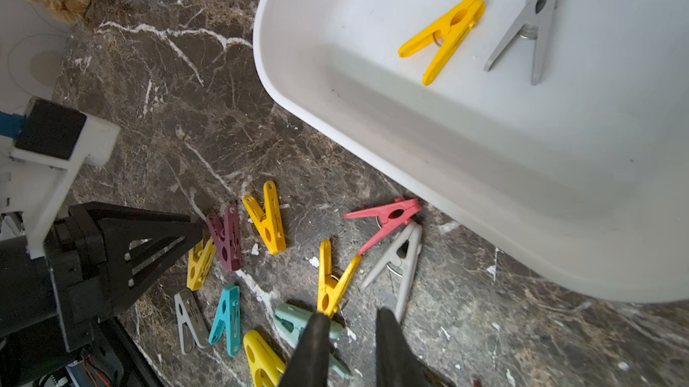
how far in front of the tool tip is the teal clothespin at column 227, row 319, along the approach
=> 10.9 centimeters
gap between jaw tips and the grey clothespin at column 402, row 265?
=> 10.2 centimeters
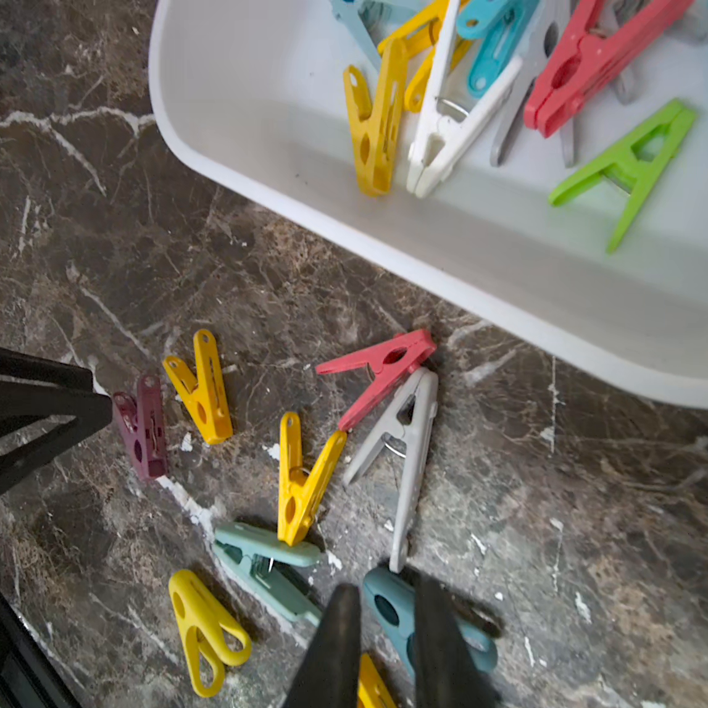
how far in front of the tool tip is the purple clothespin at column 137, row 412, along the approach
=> 13.7 centimeters
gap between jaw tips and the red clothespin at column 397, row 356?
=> 10.2 centimeters
